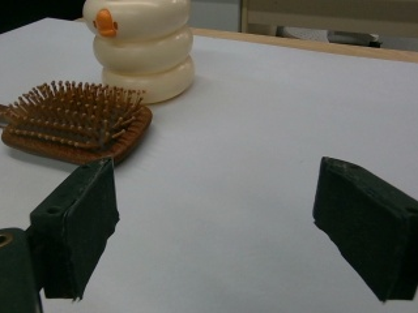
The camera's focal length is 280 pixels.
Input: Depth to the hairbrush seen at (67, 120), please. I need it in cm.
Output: 22.7
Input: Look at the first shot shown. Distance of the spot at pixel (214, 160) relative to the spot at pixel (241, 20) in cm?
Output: 138.0
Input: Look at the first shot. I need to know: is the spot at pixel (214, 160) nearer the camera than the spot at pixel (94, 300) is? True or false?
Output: False.
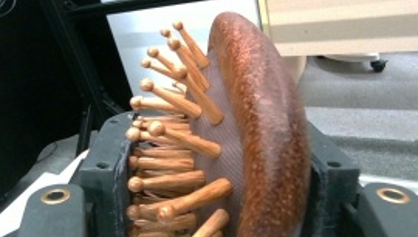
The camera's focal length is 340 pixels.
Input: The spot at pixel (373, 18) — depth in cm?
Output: 118.2
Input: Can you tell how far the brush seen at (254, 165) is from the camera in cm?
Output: 6.8
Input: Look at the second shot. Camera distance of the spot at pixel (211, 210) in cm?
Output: 8.5
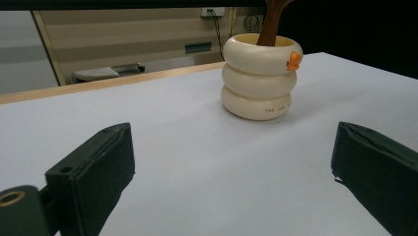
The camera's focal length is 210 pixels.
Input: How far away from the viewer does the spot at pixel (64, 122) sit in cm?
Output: 27.7
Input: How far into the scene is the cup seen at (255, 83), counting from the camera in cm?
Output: 26.2
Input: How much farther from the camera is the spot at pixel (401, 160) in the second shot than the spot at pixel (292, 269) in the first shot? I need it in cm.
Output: 108.8
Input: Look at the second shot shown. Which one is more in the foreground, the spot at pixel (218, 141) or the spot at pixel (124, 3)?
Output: spot at pixel (218, 141)
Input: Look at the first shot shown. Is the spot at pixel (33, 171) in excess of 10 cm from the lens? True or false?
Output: True.
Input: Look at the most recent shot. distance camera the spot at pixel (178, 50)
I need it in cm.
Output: 150.2
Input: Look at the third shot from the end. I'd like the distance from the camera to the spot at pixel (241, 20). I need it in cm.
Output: 141.5
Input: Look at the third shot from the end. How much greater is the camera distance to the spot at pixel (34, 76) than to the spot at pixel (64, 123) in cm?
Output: 14.0
